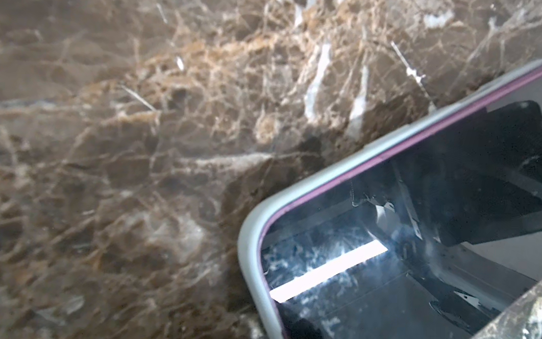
### If you stretched a string from the spot at (112, 238) straight to the spot at (82, 102), how long would it be?
3.1 centimetres.

### Camera distance of the white phone case near (252, 251)?
8.6 centimetres.

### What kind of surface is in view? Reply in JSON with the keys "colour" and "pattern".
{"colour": "brown", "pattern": "marble with pale veins"}

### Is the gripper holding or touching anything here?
No gripper can be clearly seen, so nothing is visibly being held or touched.

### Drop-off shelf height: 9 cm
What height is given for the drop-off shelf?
The drop-off shelf height is given as 9 cm.

### camera to the spot at (136, 197) distance pls
8.8 centimetres.

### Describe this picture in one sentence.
A phone with a dark, shiny screen and a pale case lies on a brown marble-patterned surface, with light reflecting off the screen.

